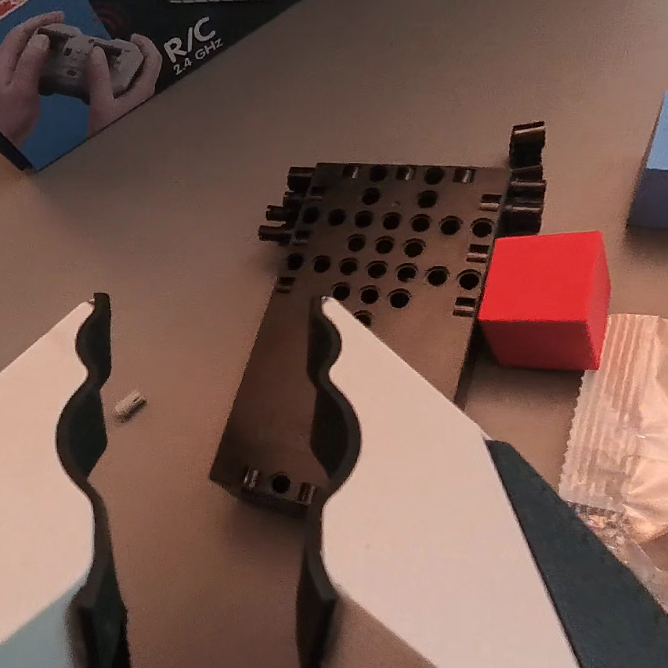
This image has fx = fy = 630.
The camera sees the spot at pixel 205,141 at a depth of 252 mm.
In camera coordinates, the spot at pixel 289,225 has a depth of 207 mm.
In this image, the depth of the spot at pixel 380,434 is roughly 96 mm.
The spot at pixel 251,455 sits 164 mm from the camera.
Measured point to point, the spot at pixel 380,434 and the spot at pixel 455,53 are 189 mm apart.
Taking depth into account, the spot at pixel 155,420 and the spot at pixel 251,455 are 53 mm apart.
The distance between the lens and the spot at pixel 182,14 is 247 mm.
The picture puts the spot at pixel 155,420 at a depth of 201 mm.
